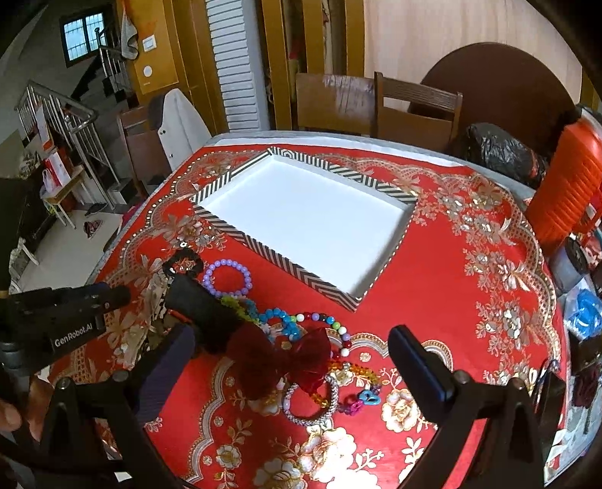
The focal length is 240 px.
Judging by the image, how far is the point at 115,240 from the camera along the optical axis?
379mm

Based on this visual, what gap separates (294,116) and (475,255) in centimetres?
102.8

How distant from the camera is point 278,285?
0.303 m

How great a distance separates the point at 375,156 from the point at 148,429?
67.3 cm

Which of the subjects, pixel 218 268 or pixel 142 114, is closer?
pixel 218 268

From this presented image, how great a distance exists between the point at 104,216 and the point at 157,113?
161.0 centimetres

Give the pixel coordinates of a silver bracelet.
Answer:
[311,403]

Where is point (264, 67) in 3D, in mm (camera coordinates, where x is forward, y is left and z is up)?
(990, 180, 965)

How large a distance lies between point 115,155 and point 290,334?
2.562 metres

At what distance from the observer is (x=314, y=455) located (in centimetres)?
16.3

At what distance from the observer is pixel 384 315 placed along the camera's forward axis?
0.880 feet

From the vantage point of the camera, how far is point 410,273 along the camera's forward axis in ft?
1.007

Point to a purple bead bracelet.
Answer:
(227,278)

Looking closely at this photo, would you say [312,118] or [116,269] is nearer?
[116,269]

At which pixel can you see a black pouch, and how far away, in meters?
(208,311), 0.249 meters

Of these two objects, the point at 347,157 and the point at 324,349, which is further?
the point at 347,157

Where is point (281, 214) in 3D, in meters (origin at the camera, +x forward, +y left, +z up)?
(0.389, 0.033, 0.050)

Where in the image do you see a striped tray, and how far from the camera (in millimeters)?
[284, 261], 293 millimeters

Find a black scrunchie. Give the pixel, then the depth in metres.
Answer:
[183,261], 0.331 metres

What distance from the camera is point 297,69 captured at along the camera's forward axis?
93.3 cm

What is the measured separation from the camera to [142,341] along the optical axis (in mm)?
215

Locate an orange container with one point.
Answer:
(571,188)

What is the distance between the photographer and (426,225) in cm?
36.9
